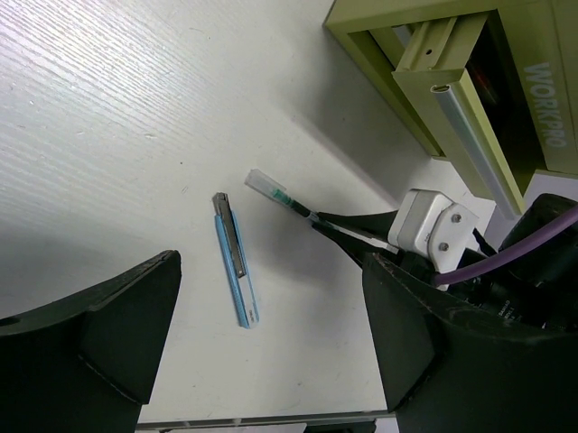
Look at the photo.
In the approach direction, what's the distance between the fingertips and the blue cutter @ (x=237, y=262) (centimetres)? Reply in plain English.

To be level with the blue cutter @ (x=237, y=262), the gripper must still advance 9.3 centimetres.

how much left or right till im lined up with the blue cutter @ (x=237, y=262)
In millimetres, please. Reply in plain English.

To be in line with the blue cutter @ (x=237, y=262), the fingertips should slide 36 millimetres left.

